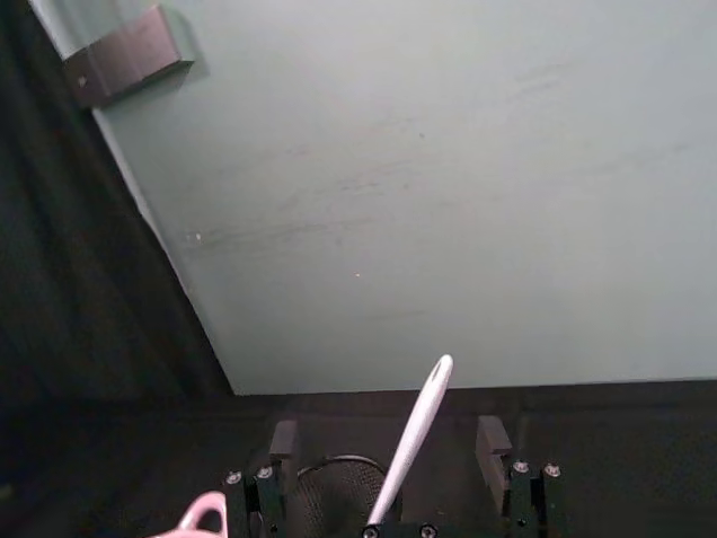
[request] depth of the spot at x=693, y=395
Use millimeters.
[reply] Depth: 375 mm.
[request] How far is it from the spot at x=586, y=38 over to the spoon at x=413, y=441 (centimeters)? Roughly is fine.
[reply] Approximately 58 cm.
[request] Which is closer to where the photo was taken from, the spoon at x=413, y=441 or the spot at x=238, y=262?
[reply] Closer: the spoon at x=413, y=441
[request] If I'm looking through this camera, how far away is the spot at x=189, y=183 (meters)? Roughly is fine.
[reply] It's about 0.87 m away.
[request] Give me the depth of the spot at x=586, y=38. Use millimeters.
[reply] About 568 mm.
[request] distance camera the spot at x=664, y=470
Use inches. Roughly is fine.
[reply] Maybe 13 in.
